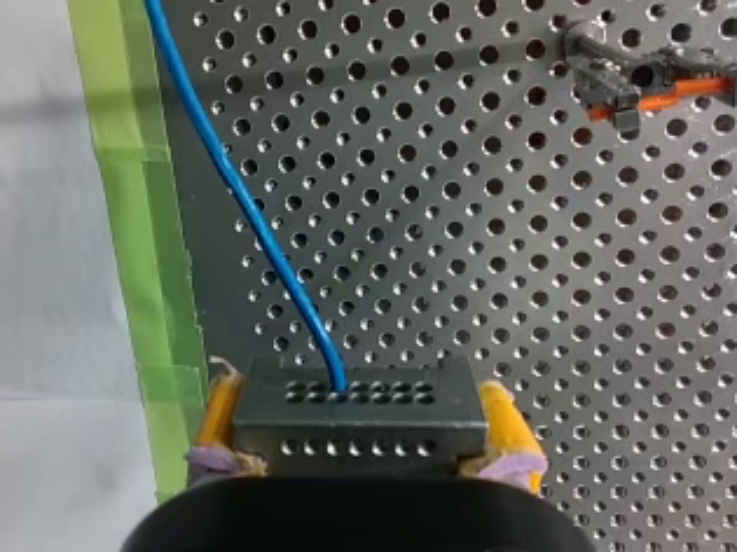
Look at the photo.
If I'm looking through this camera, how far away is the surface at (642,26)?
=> ~12.1 inches
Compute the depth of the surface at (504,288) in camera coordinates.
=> ~14.2 inches
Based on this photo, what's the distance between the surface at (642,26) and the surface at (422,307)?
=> ~6.5 inches
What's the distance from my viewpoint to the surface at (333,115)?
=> ~13.4 inches
